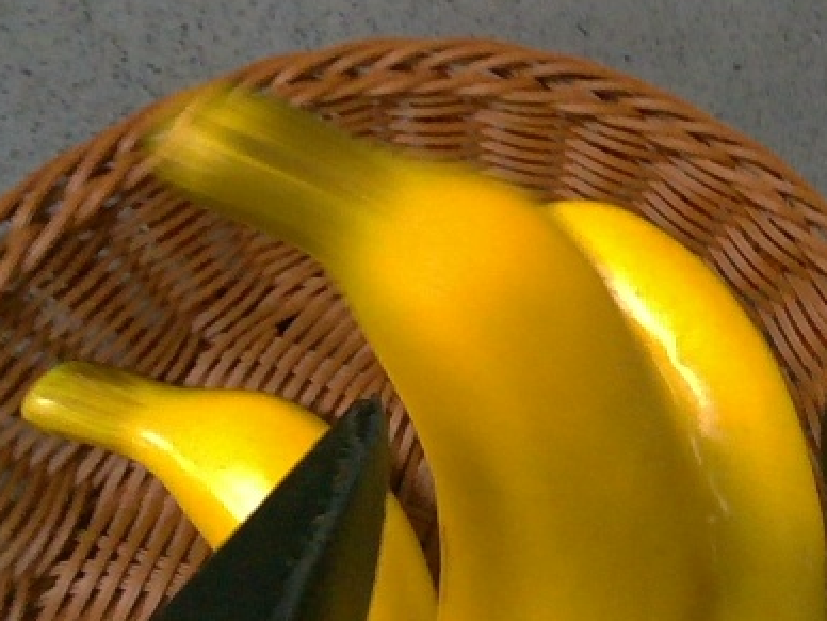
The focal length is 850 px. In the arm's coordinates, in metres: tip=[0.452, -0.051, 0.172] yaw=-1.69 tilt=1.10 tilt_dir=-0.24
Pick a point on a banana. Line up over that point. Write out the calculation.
Banana: at (218, 449)
Spot straight below the gripper: (502, 495)
Offset right in the picture ≈ -0.050 m
Offset up in the picture ≈ 0.023 m
Picture right, in the arm's axes = (cos(yaw), sin(yaw)) = (cos(-1.69), sin(-1.69)) = (-0.119, -0.993)
Picture up, in the arm's axes = (-sin(yaw), cos(yaw)) = (0.993, -0.119)
Move = offset right · picture right + offset up · picture up = -0.050 · (-0.119, -0.993) + 0.023 · (0.993, -0.119) = (0.029, 0.047) m
New position = tip + move = (0.452, -0.051) + (0.029, 0.047) = (0.481, -0.004) m
Distance to move = √(0.029² + 0.047²) = 0.055 m
Lined up to begin with (within 0.02 m)? 0.055 ≥ 0.02, so no
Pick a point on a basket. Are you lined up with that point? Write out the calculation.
Basket: at (1, 551)
Spot straight below the gripper: (502, 495)
Offset right in the picture ≈ -0.094 m
Offset up in the picture ≈ 0.003 m
Picture right, in the arm's axes = (cos(yaw), sin(yaw)) = (cos(-1.69), sin(-1.69)) = (-0.119, -0.993)
Picture up, in the arm's axes = (-sin(yaw), cos(yaw)) = (0.993, -0.119)
Move = offset right · picture right + offset up · picture up = -0.094 · (-0.119, -0.993) + 0.003 · (0.993, -0.119) = (0.014, 0.093) m
New position = tip + move = (0.452, -0.051) + (0.014, 0.093) = (0.466, 0.042) m
Distance to move = √(0.014² + 0.093²) = 0.094 m
Lined up (within 0.02 m)? 0.094 ≥ 0.02, so no
